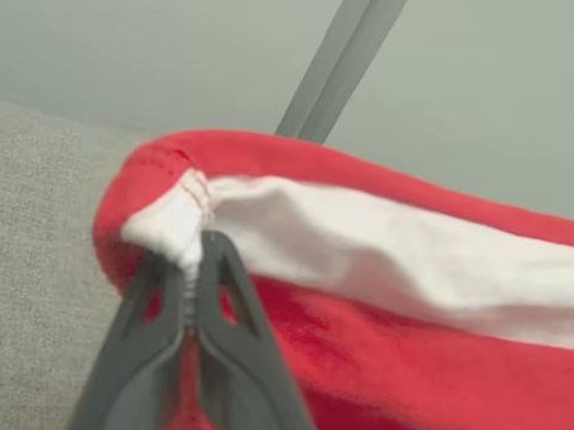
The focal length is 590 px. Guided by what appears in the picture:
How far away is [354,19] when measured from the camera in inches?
27.00

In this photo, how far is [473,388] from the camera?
0.148 meters

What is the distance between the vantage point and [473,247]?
0.145 m

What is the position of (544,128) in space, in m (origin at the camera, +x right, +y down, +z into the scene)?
(0.332, -0.114, 0.850)

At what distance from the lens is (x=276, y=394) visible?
73 mm

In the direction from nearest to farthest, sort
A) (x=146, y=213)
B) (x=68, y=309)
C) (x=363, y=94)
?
(x=146, y=213)
(x=68, y=309)
(x=363, y=94)

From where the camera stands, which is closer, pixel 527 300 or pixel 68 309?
pixel 527 300

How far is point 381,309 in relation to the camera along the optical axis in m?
0.134

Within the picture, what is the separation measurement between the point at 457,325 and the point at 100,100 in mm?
586

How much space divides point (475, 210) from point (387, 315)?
0.037 metres

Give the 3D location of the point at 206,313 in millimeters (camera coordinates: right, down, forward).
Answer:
(-11, 14, 82)

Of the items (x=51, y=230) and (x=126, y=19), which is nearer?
(x=51, y=230)

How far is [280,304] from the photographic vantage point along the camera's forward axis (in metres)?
0.124

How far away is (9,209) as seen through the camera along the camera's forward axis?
0.838 ft

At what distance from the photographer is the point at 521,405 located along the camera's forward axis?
0.155m

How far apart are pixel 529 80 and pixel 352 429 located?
0.751m

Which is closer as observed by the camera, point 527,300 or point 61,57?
point 527,300

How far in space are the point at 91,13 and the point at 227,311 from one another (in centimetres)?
58.5

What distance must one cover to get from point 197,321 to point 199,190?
1.03 inches

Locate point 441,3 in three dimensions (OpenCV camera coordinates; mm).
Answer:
(171, -239, 708)

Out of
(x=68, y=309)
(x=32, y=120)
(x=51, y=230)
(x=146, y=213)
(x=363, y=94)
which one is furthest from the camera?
(x=363, y=94)

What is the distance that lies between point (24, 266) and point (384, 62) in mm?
586

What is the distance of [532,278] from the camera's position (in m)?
0.155
